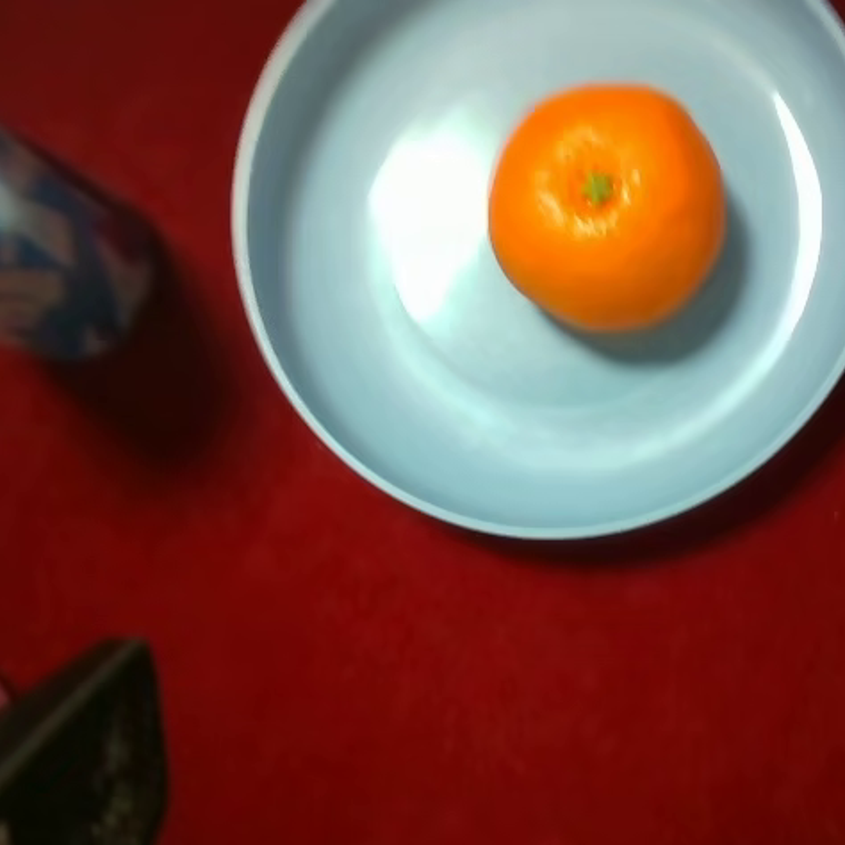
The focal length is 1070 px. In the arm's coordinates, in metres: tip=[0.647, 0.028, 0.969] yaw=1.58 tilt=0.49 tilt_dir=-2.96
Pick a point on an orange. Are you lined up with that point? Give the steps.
Orange: at (608, 213)
Spot straight below the gripper: (612, 584)
Error right in the image ≈ 0.002 m
Error up in the image ≈ 0.113 m
Image right, in the arm's axes = (cos(yaw), sin(yaw)) = (cos(1.58), sin(1.58)) = (-0.009, 1.000)
Image up, in the arm's axes = (-sin(yaw), cos(yaw)) = (-1.000, -0.009)
Move = error right × image right + error up × image up = 0.002 × (-0.009, 1.000) + 0.113 × (-1.000, -0.009) = (-0.113, 0.001) m
Target = tip + move = (0.647, 0.028) + (-0.113, 0.001) = (0.534, 0.029) m
Length of the move = √((-0.113)² + 0.001²) = 0.113 m
Lined up (within 0.02 m)? 0.113 ≥ 0.02, so no
